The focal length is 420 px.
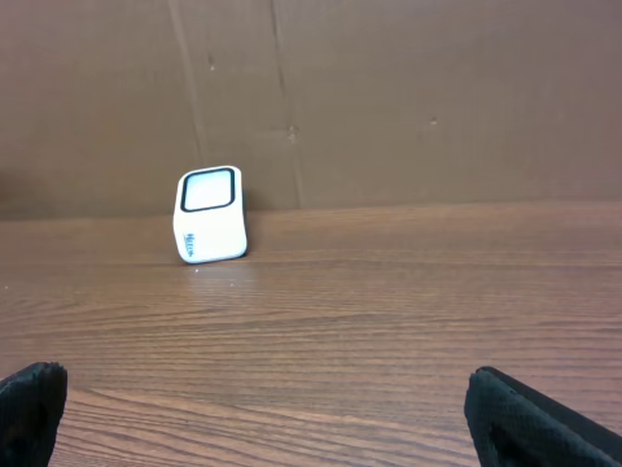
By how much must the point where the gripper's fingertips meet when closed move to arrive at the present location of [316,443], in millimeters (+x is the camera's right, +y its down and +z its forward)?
(14, 108, 194)

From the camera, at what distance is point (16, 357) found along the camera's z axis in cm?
39.6

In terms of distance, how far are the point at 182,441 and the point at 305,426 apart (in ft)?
0.295

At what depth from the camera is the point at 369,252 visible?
20.25 inches

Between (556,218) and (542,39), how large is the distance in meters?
0.208

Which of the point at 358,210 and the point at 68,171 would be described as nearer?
the point at 358,210

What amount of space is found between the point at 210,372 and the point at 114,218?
1.547 ft

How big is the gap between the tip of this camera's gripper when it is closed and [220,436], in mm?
239

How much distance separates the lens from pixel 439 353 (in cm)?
35.4

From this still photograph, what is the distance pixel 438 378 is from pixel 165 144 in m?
0.529

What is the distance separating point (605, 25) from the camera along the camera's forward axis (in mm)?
488

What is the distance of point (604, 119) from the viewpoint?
20.95 inches

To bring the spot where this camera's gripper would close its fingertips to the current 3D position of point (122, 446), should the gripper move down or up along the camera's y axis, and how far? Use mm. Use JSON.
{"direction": "down", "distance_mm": 122}

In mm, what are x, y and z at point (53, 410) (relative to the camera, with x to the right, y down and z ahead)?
(-56, 39, 86)

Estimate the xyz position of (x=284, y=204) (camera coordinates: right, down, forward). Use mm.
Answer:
(-44, -46, 666)

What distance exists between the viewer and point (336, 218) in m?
0.610

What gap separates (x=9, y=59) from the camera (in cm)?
63.9

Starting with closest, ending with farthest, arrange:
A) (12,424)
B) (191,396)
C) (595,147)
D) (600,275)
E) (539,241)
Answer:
(12,424) → (191,396) → (600,275) → (539,241) → (595,147)

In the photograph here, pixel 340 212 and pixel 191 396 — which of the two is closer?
pixel 191 396

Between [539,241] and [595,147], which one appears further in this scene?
[595,147]

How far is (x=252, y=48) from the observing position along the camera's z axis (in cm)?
56.4

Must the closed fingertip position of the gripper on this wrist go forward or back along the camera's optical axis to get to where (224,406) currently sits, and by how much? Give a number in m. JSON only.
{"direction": "forward", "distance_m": 0.228}

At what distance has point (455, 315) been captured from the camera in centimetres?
39.4

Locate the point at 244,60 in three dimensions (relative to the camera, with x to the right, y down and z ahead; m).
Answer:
(-0.093, -0.240, 0.573)

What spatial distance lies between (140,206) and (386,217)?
42.8 centimetres

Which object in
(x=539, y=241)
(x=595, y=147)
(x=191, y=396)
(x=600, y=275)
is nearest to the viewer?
(x=191, y=396)

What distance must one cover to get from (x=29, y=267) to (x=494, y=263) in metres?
0.618
